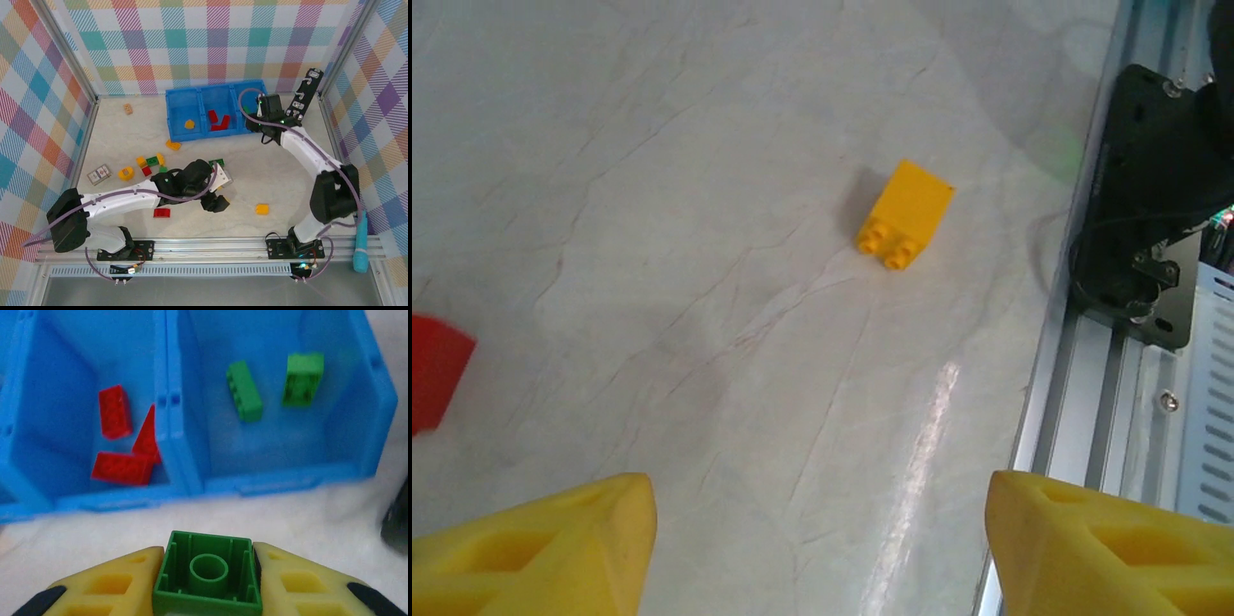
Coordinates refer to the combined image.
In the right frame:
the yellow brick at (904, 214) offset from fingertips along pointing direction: 17 centimeters
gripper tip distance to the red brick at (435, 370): 18 centimeters
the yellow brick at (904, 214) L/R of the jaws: right
